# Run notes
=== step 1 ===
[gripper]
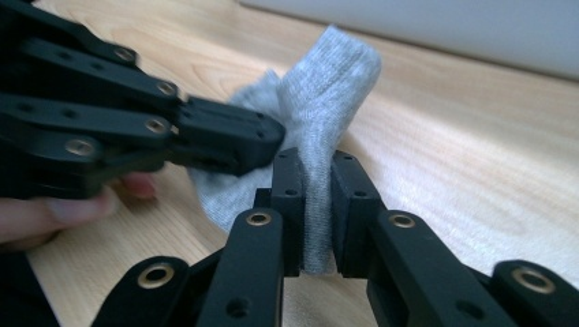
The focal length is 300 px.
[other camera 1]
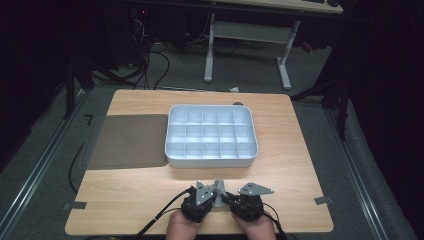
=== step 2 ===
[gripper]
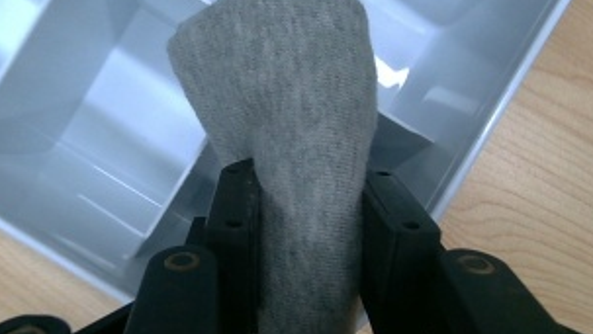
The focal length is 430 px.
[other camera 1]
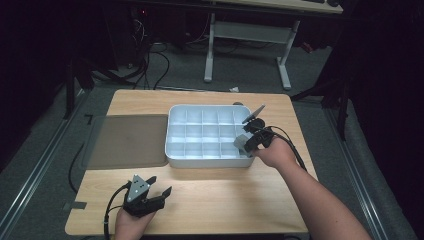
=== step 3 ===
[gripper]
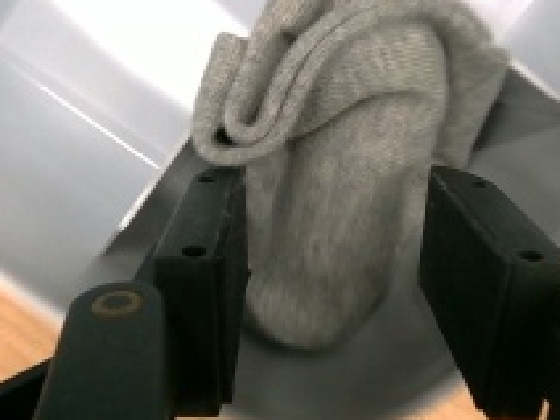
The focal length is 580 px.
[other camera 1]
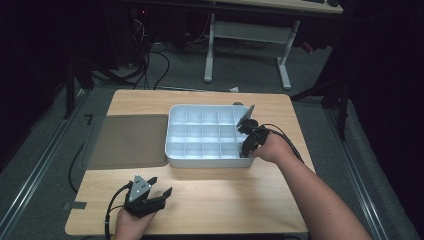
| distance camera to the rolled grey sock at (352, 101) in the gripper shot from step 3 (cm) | 9.2 |
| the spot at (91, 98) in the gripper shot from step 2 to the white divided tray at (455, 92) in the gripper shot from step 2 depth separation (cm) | 3.2 |
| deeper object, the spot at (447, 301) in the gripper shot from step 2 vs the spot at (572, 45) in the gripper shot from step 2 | spot at (572, 45) in the gripper shot from step 2 |
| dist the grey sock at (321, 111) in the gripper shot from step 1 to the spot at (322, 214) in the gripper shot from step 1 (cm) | 3.1 |
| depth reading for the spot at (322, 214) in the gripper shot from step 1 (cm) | 8.6 |
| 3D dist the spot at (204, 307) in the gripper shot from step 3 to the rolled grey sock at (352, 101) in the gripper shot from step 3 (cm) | 4.1 |
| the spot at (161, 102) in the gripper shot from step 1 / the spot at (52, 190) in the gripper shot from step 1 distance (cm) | 4.0 |
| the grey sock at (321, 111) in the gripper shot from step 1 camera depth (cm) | 9.0 |
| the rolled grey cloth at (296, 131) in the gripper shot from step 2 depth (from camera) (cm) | 8.5 |
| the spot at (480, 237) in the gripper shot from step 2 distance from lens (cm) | 19.3 |
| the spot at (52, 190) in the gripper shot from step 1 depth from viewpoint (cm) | 8.4 |
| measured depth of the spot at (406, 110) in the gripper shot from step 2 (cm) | 18.0 |
